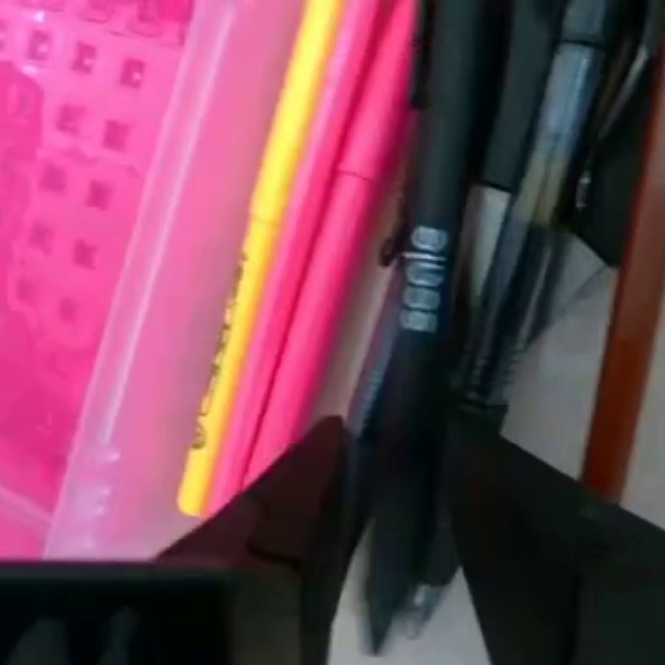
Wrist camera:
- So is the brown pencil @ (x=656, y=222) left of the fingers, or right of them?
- Right.
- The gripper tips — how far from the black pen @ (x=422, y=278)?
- Roughly 3.0 centimeters.
